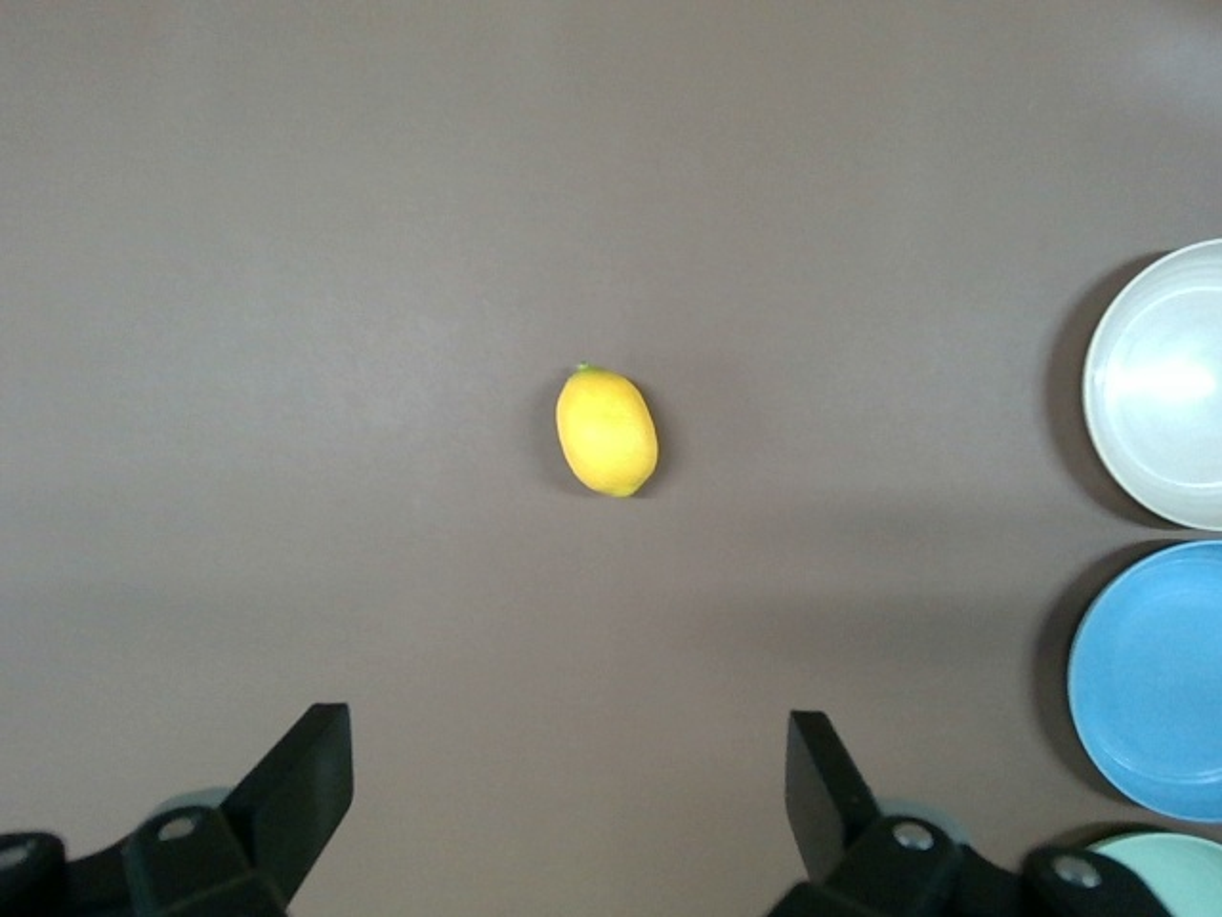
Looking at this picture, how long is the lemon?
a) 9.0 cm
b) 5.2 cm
a) 9.0 cm
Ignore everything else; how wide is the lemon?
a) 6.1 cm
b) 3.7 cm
a) 6.1 cm
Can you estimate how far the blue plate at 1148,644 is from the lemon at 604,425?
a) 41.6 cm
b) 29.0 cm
a) 41.6 cm
